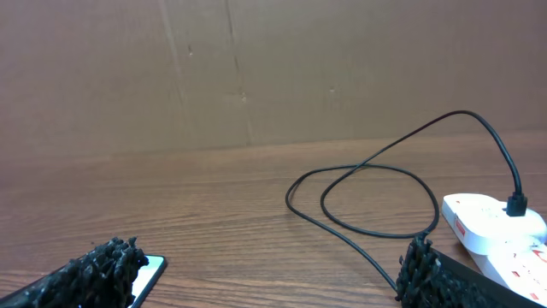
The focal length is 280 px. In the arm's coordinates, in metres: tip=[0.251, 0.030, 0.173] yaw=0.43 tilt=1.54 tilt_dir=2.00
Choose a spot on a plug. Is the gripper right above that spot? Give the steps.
Plug: at (517, 201)
Going straight down, the gripper lands: below the picture
Gap right in the picture ≈ 0.221 m
Gap up in the picture ≈ 0.145 m
Picture right, in the arm's axes = (cos(yaw), sin(yaw)) = (cos(0.43), sin(0.43)) = (0.909, 0.417)
Picture up, in the arm's axes = (-sin(yaw), cos(yaw)) = (-0.417, 0.909)
Move = gap right × picture right + gap up × picture up = 0.221 × (0.909, 0.417) + 0.145 × (-0.417, 0.909) = (0.140, 0.224) m
New position = tip + move = (0.251, 0.030) + (0.140, 0.224) = (0.391, 0.254) m
Length of the move = √(0.140² + 0.224²) = 0.264 m
Lined up (within 0.02 m)? 0.264 ≥ 0.02, so no
